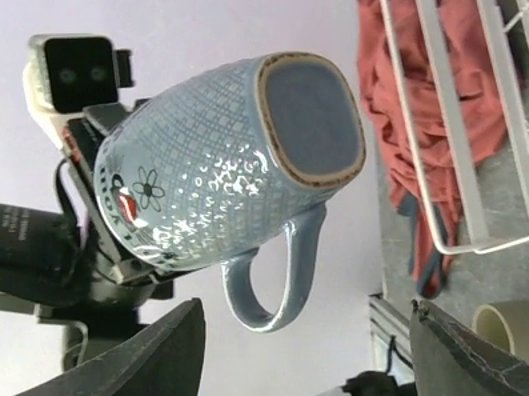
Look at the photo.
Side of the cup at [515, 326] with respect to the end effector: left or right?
In the photo, the cup at [515, 326] is found to the right of the gripper.
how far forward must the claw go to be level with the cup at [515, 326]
To be level with the cup at [515, 326], the gripper must still advance 0.156 metres.
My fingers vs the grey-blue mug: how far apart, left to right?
The TCP must translate sideways to align with the grey-blue mug, by 0.021 metres to the left.
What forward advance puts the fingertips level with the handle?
The handle lies ahead of the gripper tips, along the gripper axis, by 0.034 metres.
